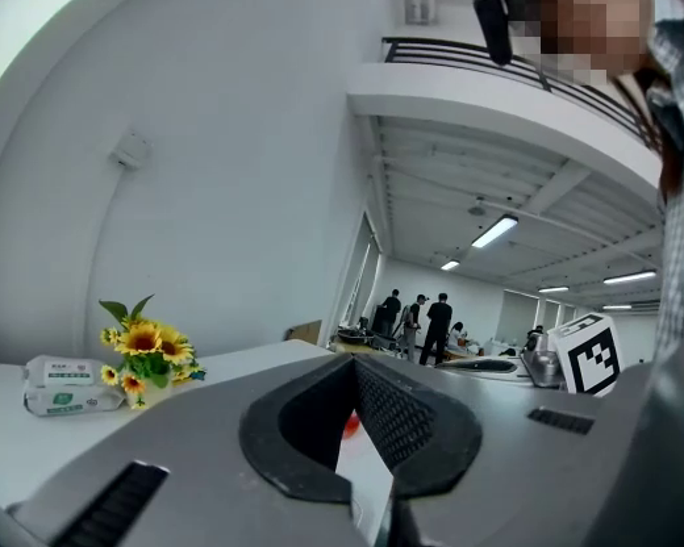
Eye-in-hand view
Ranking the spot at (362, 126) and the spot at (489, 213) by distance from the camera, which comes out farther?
Checking the spot at (362, 126) against the spot at (489, 213), the farther from the camera turns out to be the spot at (489, 213).

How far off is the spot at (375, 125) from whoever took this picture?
The picture puts the spot at (375, 125) at a depth of 1.52 m.

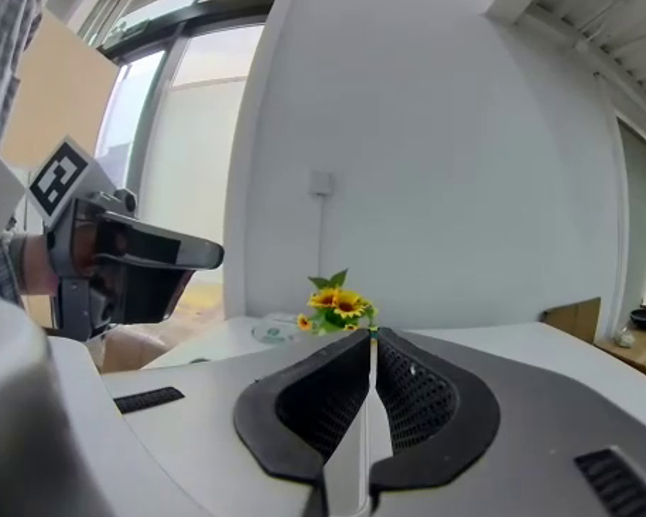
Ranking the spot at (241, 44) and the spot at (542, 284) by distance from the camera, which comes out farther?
Checking the spot at (241, 44) against the spot at (542, 284), the farther from the camera turns out to be the spot at (241, 44).

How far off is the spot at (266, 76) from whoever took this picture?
The picture puts the spot at (266, 76) at a depth of 0.72 m.

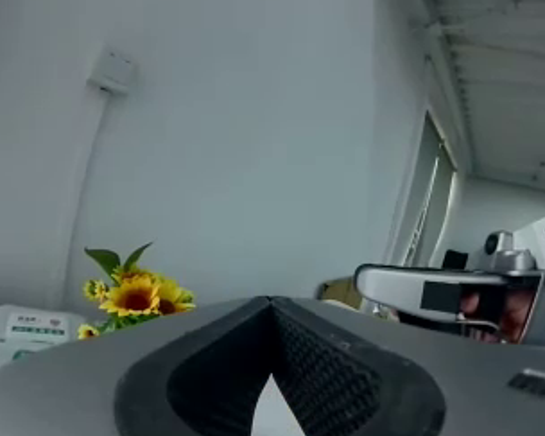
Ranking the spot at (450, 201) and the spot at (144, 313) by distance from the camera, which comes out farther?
Checking the spot at (450, 201) against the spot at (144, 313), the farther from the camera turns out to be the spot at (450, 201).

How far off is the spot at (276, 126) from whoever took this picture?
The picture puts the spot at (276, 126) at a depth of 0.82 m.

